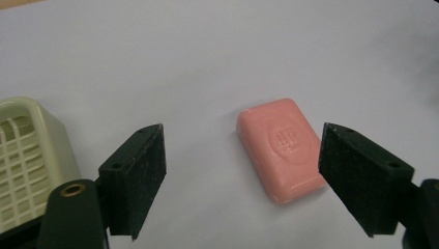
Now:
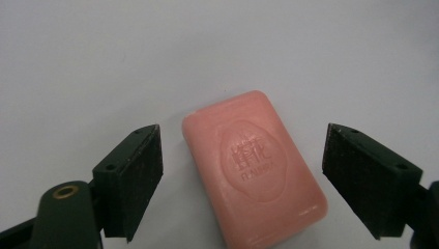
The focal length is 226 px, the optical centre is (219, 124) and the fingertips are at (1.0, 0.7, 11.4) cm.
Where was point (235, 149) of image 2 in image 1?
[278, 132]
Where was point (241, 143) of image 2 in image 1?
[281, 129]
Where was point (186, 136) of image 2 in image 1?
[242, 124]
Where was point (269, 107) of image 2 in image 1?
[297, 108]
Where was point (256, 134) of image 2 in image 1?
[290, 124]
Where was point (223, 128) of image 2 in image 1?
[268, 119]
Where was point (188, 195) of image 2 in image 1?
[239, 166]
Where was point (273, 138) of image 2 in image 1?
[301, 127]
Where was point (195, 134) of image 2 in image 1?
[250, 122]
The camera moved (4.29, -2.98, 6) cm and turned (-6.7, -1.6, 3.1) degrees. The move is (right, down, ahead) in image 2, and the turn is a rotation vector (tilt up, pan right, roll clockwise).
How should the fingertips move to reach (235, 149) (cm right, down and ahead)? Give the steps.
Same point in image 1: (278, 132)
Lens distortion: small
Corrected for the turn = (278, 132) rotated by (6.7, 1.6, -3.1) degrees = (285, 102)
Shift in x = 285 - 235 = 50 px
Pixels from centre = 285 - 219 = 66 px
Depth = (focal length * move right - pixels from centre * move ahead) / shift = (226 * 4.29 - 66 * 6) / 50 = (969.54 - 396) / 50 = 573.54 / 50 = 11.5 cm
Right of the camera = (x - centre x) * depth / focal length = (235 - 219) * 11.5 / 226 = 0.8 cm
Down from the camera = (y - centre y) * depth / focal length = (149 - 124) * 11.5 / 226 = 1.3 cm
Offset = (right, down, depth) - fingertips = (0.8, 1.3, 11.5) - (1.0, 0.7, 11.4) = (-0.2, 0.6, 0.1) cm
Would the fingertips close on that exact spot? yes
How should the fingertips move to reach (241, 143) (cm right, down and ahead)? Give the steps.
Same point in image 1: (281, 129)
Lens distortion: small
Corrected for the turn = (281, 129) rotated by (6.7, 1.6, -3.1) degrees = (288, 99)
Shift in x = 288 - 241 = 47 px
Pixels from centre = 288 - 219 = 69 px
Depth = (focal length * move right - pixels from centre * move ahead) / shift = (226 * 4.29 - 69 * 6) / 47 = (969.54 - 414) / 47 = 555.54 / 47 = 11.8 cm
Right of the camera = (x - centre x) * depth / focal length = (241 - 219) * 11.8 / 226 = 1.1 cm
Down from the camera = (y - centre y) * depth / focal length = (143 - 124) * 11.8 / 226 = 1.0 cm
Offset = (right, down, depth) - fingertips = (1.1, 1.0, 11.8) - (1.0, 0.7, 11.4) = (0.1, 0.3, 0.4) cm
Would the fingertips close on that exact spot? yes
